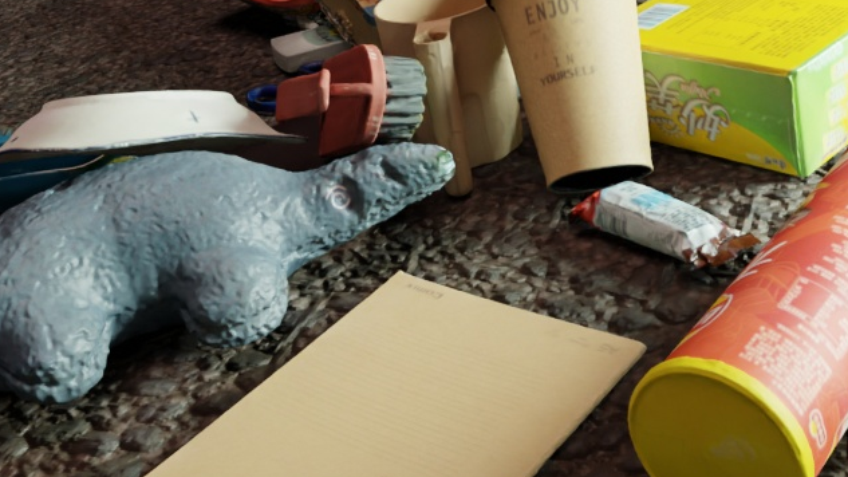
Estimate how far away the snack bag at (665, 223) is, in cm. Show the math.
Edge pixels: (592, 193), (747, 250)
Real size across the line of sight: about 8.7 cm
Size in pixels = sqrt((747 - 592)^2 + (250 - 193)^2) = 165 px
Focal length: about 1230 px
Depth = focal length * real size / size in pixels = 1230 * 8.7 / 165 = 64.9 cm
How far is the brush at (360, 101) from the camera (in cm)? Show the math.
Edge pixels: (275, 117), (425, 82)
Real size across the line of sight: about 9.2 cm
Size in pixels = sqrt((425 - 275)^2 + (117 - 82)^2) = 154 px
Depth = focal length * real size / size in pixels = 1230 * 9.2 / 154 = 73.5 cm
